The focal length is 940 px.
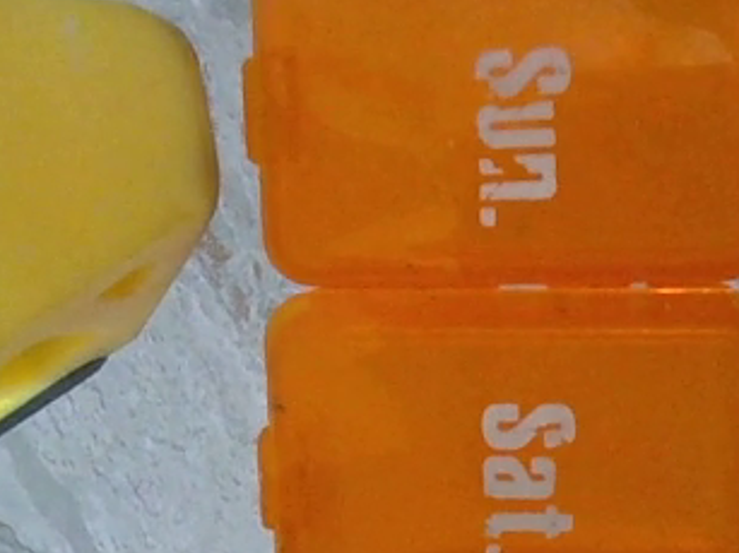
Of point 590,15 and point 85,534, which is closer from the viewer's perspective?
point 590,15

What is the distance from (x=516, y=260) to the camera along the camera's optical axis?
2.68 inches

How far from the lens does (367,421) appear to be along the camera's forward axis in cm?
7.2

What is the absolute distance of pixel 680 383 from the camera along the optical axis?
6.5 cm

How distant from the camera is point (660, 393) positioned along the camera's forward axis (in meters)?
0.065

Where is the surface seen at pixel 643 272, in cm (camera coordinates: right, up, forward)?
(2.0, 0.0, 6.5)

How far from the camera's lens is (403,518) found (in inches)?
2.82

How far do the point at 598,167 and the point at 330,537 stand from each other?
35 millimetres

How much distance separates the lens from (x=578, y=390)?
2.63 inches

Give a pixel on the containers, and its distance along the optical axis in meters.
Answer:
(523, 467), 0.068 meters

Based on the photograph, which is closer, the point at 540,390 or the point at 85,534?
the point at 540,390

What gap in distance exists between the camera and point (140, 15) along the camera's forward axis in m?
0.073

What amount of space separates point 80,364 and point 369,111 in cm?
4.4

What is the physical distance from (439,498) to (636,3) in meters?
0.039

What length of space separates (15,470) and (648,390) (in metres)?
0.268

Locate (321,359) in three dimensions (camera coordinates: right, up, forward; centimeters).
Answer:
(-0.3, -0.6, 7.3)

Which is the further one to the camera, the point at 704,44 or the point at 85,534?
the point at 85,534

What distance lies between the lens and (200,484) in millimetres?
240
